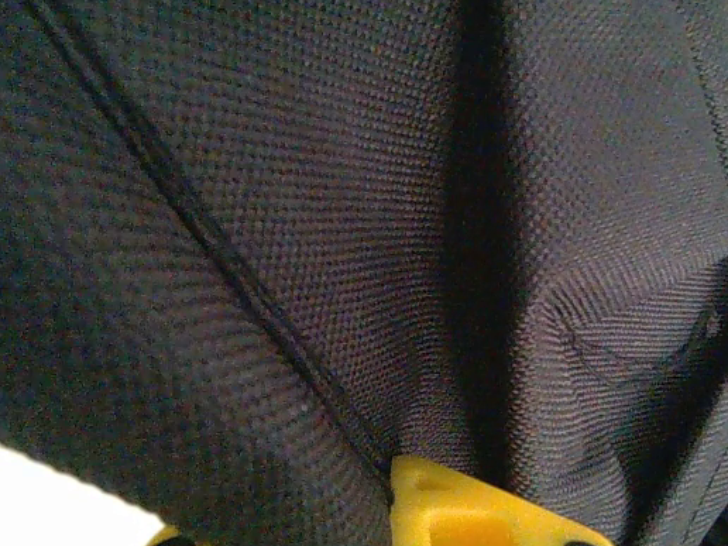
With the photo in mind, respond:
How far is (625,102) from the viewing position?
0.277 feet

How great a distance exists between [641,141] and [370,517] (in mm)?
70

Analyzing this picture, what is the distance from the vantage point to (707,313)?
11.7 cm

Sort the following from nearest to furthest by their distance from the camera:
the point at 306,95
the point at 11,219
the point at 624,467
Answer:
the point at 11,219 < the point at 306,95 < the point at 624,467

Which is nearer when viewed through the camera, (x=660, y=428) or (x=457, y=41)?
(x=457, y=41)

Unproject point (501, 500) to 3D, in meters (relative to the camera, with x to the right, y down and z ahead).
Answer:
(0.018, 0.030, 0.073)

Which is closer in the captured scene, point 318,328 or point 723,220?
point 318,328

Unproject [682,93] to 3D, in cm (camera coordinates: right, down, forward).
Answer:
(5.3, -3.0, 9.0)

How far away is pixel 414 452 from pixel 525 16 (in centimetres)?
6.7

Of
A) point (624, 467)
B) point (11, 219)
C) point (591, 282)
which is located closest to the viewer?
point (11, 219)

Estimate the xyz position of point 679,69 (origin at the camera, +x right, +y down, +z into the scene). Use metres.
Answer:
(0.051, -0.033, 0.089)

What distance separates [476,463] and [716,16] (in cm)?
8.7

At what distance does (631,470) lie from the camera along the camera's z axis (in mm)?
110

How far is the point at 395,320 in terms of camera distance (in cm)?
8.5

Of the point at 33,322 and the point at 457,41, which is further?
the point at 457,41

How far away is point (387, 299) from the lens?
0.272ft

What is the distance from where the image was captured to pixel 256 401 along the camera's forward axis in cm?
5.5

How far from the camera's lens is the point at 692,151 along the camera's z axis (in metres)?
0.095

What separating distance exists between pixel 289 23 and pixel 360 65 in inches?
0.43

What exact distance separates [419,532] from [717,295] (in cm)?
9.1

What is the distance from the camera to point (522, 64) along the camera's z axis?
0.073 meters

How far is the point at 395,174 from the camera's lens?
0.259 feet
